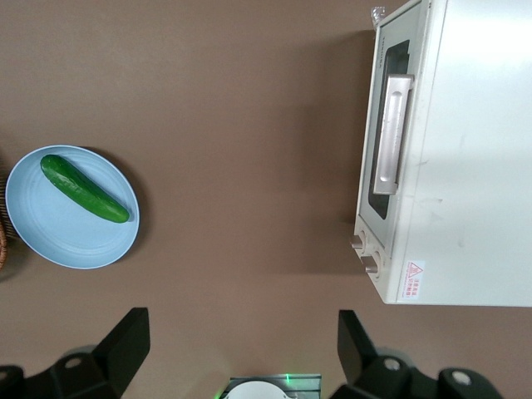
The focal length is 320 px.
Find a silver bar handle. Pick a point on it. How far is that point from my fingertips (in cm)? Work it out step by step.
Where the fingertips would meet: at (249, 310), depth: about 15.5 cm
Silver bar handle: at (400, 85), depth: about 34.0 cm
Ahead = object depth - fingertip depth = 34.0 - 15.5 = 18.5 cm
Right of the fingertips: about 14.9 cm
Down from the fingertips: about -17.6 cm
Straight-line distance = sqrt(ahead^2 + right^2 + down^2) = sqrt(18.5^2 + 14.9^2 + (-17.6)^2) = 29.6 cm
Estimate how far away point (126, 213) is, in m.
0.555
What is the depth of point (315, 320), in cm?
65.3
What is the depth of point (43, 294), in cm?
62.4
